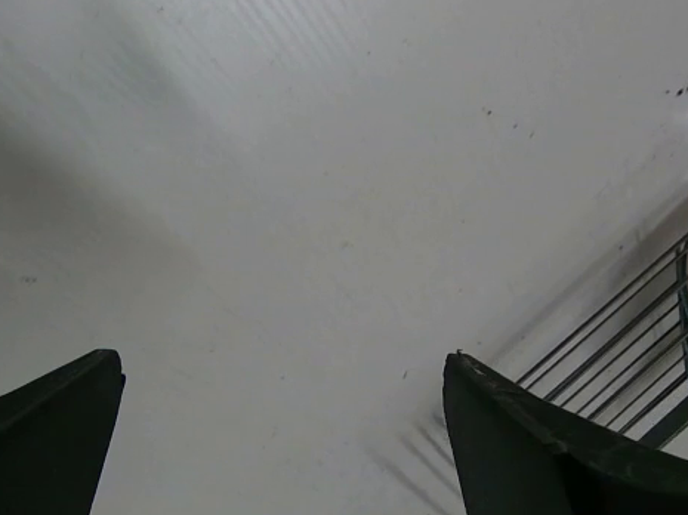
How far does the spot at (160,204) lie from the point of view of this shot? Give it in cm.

23.3

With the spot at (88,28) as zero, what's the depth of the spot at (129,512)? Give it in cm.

11.5

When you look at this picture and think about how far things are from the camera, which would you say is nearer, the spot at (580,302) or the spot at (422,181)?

spot at (422,181)

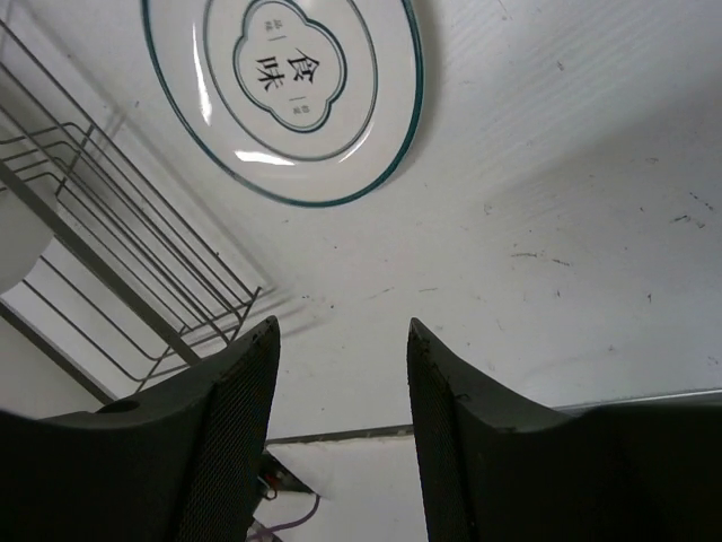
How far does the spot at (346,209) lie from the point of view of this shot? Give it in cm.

32.1

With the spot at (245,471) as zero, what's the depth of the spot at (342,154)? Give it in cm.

18.5

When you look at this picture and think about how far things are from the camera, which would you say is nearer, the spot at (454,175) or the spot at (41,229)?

spot at (454,175)

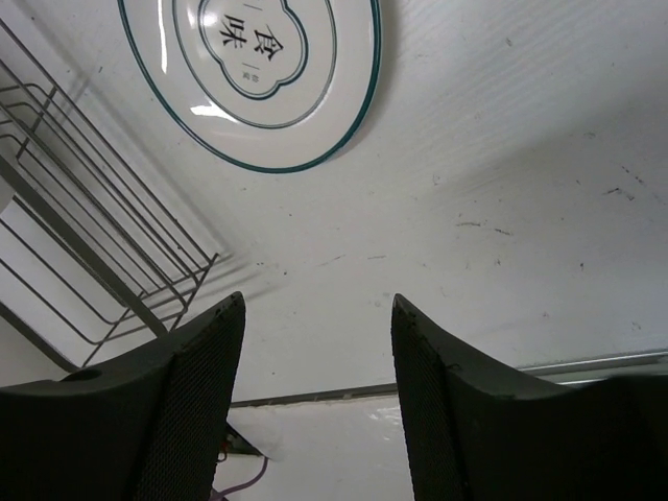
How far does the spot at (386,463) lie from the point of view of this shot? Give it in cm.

53.6

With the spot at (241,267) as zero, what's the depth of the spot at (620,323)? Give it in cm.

-13.2

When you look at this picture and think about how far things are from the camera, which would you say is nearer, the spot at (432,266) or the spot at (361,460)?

spot at (432,266)

